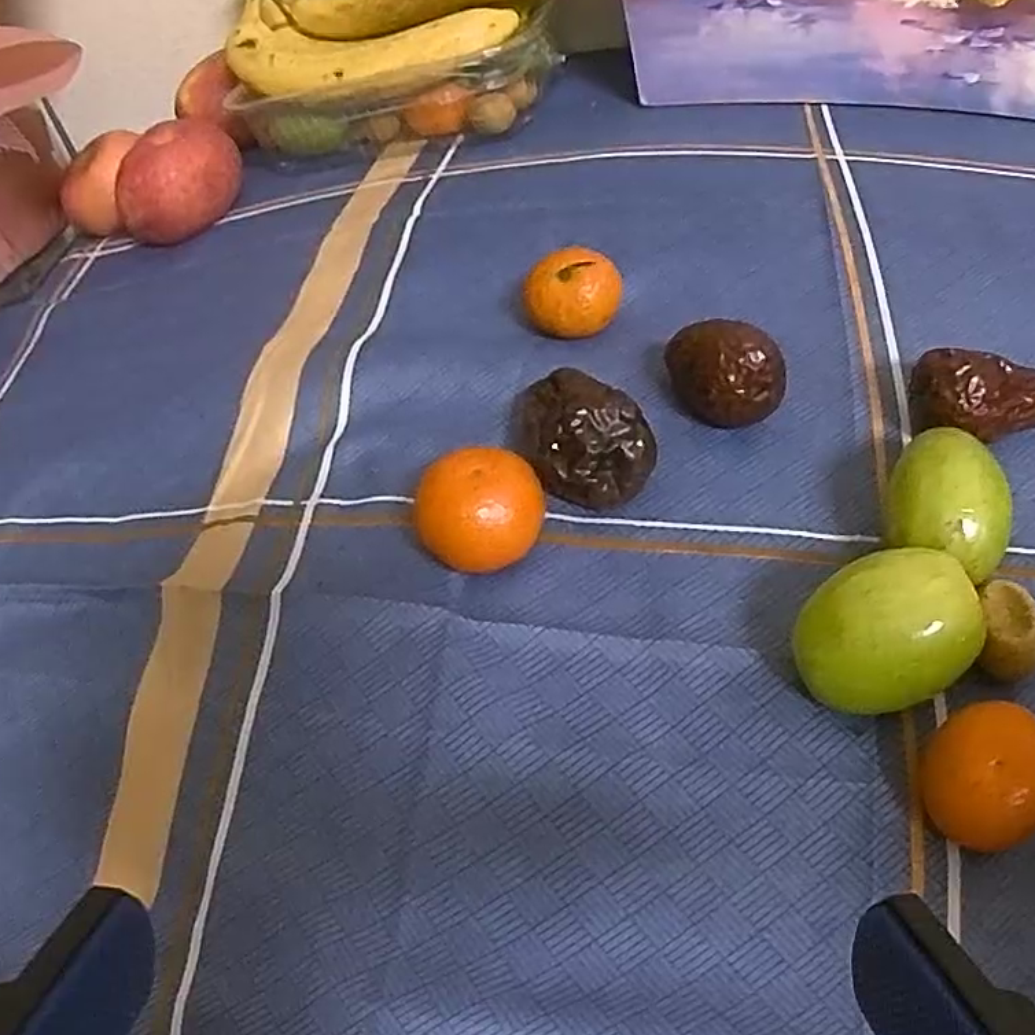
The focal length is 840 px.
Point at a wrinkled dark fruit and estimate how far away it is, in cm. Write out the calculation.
Pixel: (585, 433)
Edge pixels: (556, 496), (608, 386)
Apparent span = sqrt((608 - 556)^2 + (496 - 386)^2) = 122 px
Real span: about 3.7 cm
Depth = focal length * real span / apparent span = 840 * 3.7 / 122 = 25.5 cm
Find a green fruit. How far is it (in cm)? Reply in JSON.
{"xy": [890, 630], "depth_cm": 18.1}
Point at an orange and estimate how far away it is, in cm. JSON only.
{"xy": [989, 780], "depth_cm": 16.3}
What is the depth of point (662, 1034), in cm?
17.7
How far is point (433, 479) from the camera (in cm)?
23.9
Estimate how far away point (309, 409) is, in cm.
30.6
